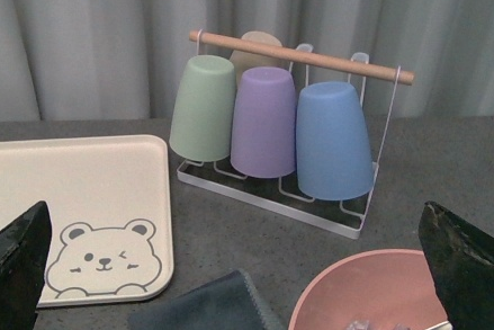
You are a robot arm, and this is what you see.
Straight-line range from the fingertips to the pink bowl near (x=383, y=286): 32 centimeters.
